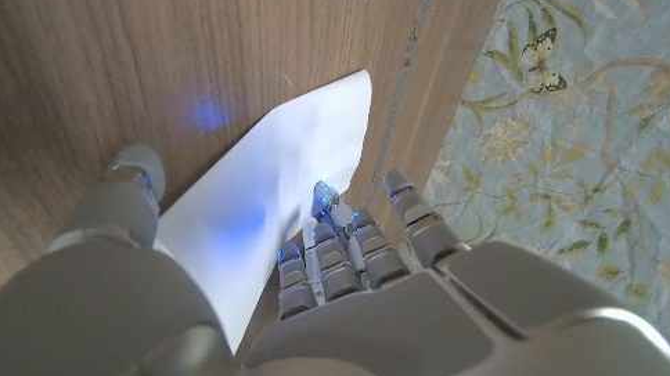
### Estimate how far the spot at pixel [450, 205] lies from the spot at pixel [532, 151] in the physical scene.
roughly 17.6 cm

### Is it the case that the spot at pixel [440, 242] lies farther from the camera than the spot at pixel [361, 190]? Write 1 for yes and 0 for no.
0

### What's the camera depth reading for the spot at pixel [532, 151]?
roughly 53.7 cm

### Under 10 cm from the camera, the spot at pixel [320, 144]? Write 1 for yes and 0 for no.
0

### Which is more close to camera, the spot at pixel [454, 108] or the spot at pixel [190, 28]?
the spot at pixel [190, 28]

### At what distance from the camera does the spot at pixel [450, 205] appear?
roughly 66.1 cm

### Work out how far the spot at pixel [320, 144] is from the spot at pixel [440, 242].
roughly 18.5 cm

